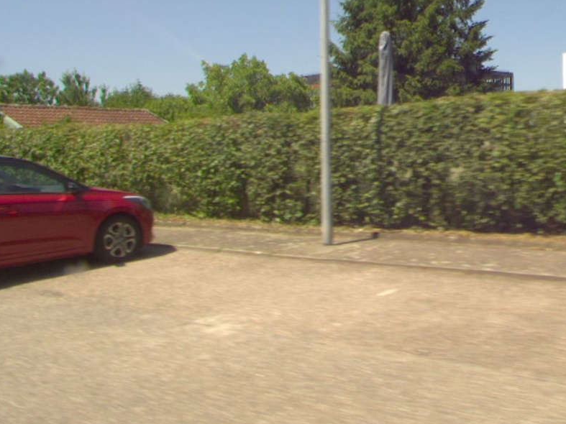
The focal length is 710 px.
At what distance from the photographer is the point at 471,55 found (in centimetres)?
3761

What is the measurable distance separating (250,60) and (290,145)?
37.3 m

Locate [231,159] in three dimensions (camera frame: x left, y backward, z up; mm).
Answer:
(843, -12746, 882)

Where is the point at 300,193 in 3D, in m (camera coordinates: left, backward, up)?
(-0.31, -11.90, 0.30)

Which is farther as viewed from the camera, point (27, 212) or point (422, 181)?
point (422, 181)

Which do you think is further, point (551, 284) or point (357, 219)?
point (357, 219)

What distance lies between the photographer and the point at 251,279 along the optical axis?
812 cm

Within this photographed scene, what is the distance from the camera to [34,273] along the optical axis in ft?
31.3

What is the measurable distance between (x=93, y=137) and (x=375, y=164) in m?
7.11

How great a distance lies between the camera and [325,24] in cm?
965

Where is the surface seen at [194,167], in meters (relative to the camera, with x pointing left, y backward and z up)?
(1.56, -13.49, 0.79)

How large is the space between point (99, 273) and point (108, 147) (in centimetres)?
650

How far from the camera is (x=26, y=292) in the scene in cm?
844

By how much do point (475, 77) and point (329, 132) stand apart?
1248 inches

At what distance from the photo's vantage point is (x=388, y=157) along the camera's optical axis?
10.3m

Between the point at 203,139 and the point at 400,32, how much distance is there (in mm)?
19730

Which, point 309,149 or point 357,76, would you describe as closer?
point 309,149

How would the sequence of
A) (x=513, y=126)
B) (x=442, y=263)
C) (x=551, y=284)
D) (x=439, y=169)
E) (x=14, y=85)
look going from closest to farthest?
(x=551, y=284)
(x=442, y=263)
(x=513, y=126)
(x=439, y=169)
(x=14, y=85)

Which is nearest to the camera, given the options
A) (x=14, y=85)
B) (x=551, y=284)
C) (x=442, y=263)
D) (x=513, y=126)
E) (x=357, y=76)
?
(x=551, y=284)

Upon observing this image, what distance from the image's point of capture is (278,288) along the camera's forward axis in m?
7.47

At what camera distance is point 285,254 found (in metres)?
9.44

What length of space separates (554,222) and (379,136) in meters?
2.87

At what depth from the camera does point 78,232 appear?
31.5 feet
